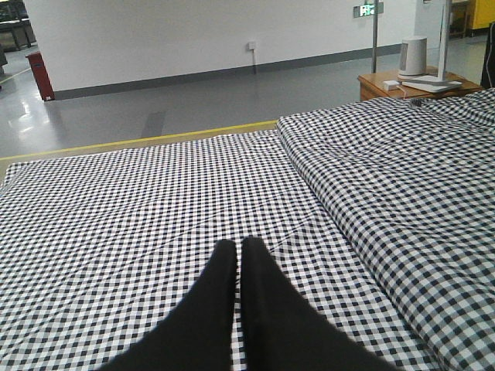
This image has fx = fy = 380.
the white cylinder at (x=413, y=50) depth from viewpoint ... 184.5 cm
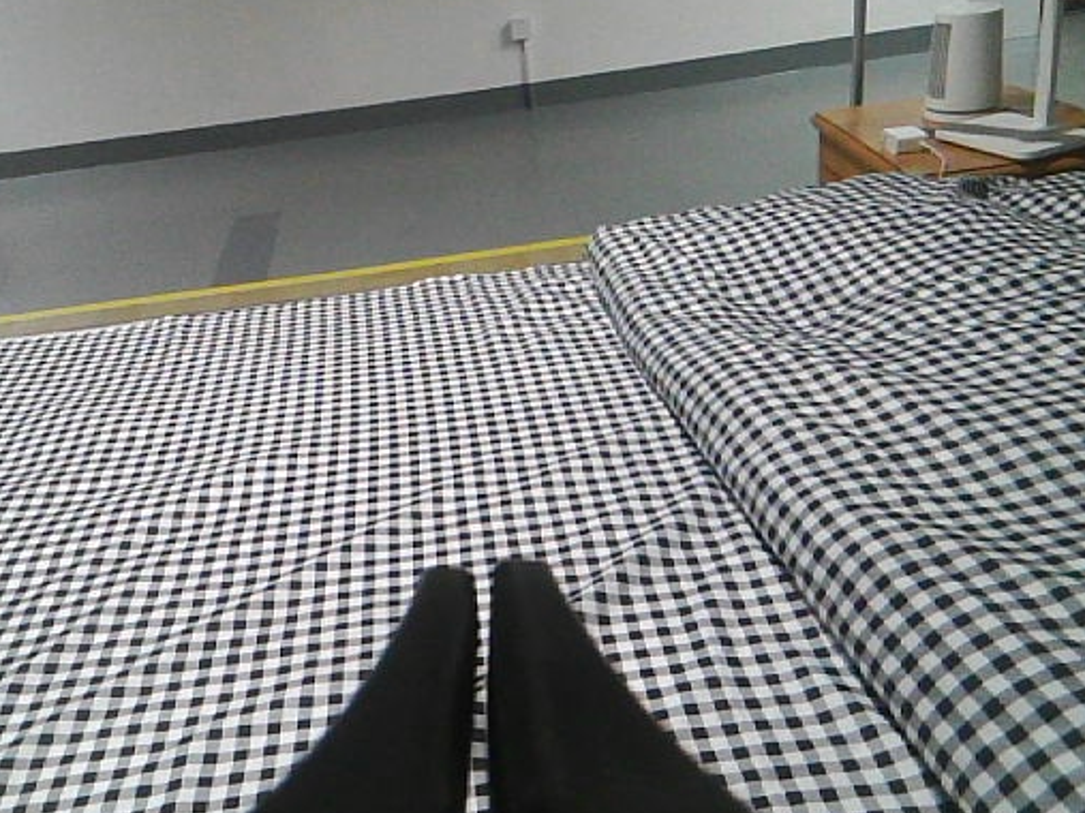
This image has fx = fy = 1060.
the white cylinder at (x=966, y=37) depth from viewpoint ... 184.0 cm
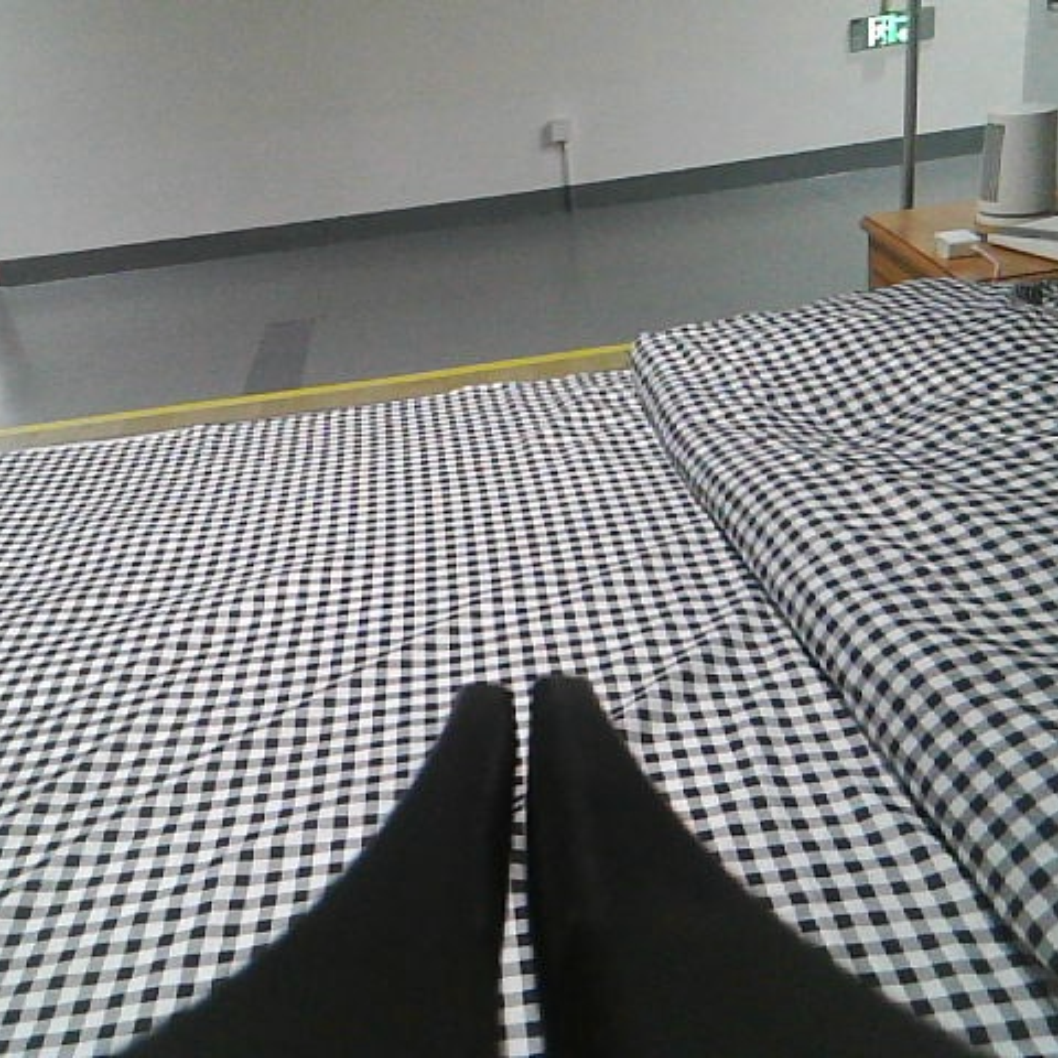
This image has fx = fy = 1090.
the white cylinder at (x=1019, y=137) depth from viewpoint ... 184.1 cm
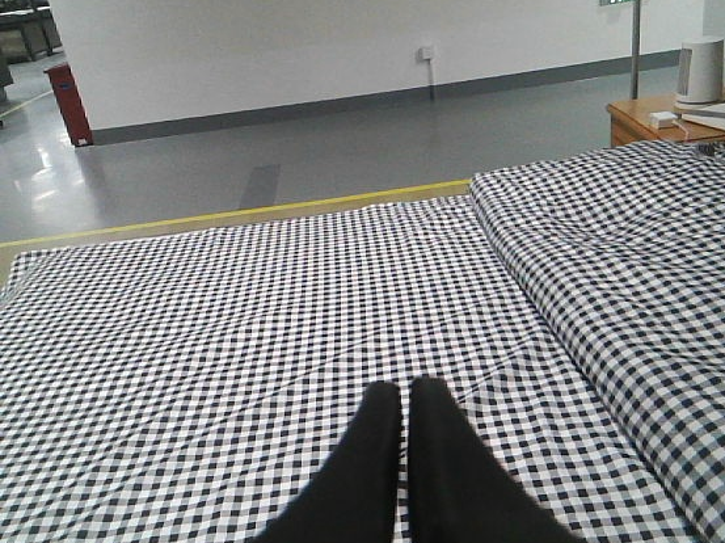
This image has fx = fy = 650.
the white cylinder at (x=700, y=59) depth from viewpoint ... 184.6 cm
